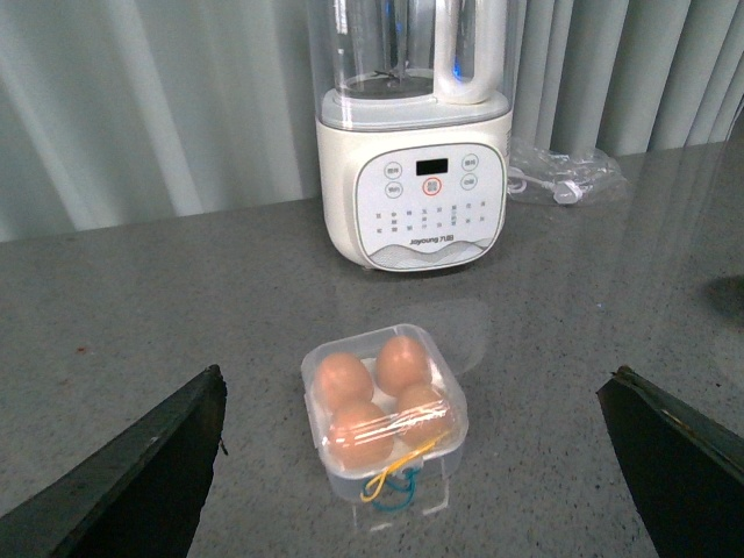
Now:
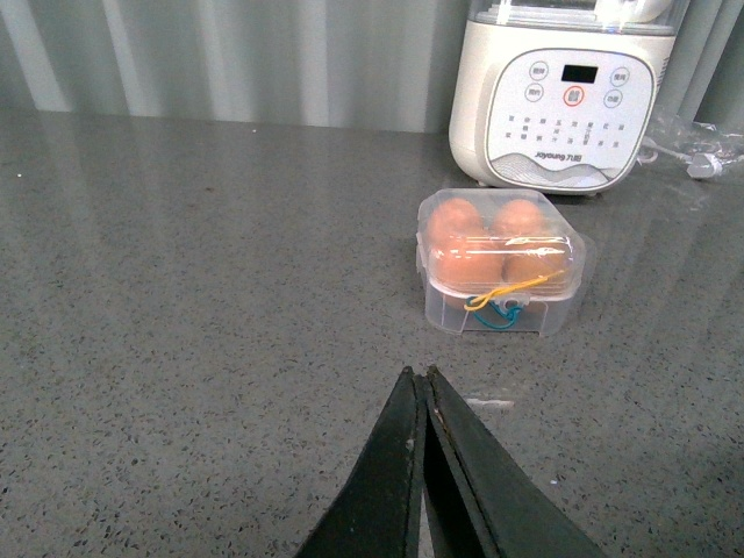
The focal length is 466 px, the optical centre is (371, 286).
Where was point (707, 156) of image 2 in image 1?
[568, 184]
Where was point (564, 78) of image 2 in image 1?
[418, 173]
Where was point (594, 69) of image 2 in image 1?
[444, 160]
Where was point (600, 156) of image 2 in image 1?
[470, 231]
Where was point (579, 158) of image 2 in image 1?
[451, 237]
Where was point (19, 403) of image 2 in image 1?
out of view
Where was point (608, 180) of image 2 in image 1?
[483, 249]
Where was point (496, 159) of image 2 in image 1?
[374, 253]
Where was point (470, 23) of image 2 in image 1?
[318, 124]
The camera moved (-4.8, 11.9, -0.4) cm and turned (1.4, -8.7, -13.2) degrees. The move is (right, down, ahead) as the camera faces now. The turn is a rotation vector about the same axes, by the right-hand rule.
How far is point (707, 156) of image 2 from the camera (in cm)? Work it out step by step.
Same point in image 1: (568, 184)
Lens distortion: small
With the camera's turn undone = (568, 184) rotated by (-1.4, 8.7, 13.2) degrees = (675, 248)
Shift in y = 248 − 156 = 92 px
Pixels from centre = 248 − 286 = -38 px
Depth = (focal length × move down − pixels from centre × move ahead) ÷ shift = (466 × 11.9 − (-38) × (-0.4)) ÷ 92 = (5545.4 − 15.2) ÷ 92 = 5530.2 ÷ 92 = 60.1 cm
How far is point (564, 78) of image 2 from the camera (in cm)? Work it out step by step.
Same point in image 1: (418, 173)
Lens distortion: small
With the camera's turn undone = (418, 173) rotated by (-1.4, 8.7, 13.2) degrees = (514, 204)
Shift in y = 204 − 78 = 126 px
Pixels from centre = 204 − 286 = -82 px
Depth = (focal length × move down − pixels from centre × move ahead) ÷ shift = (466 × 11.9 − (-82) × (-0.4)) ÷ 126 = (5545.4 − 32.8) ÷ 126 = 5512.6 ÷ 126 = 43.8 cm
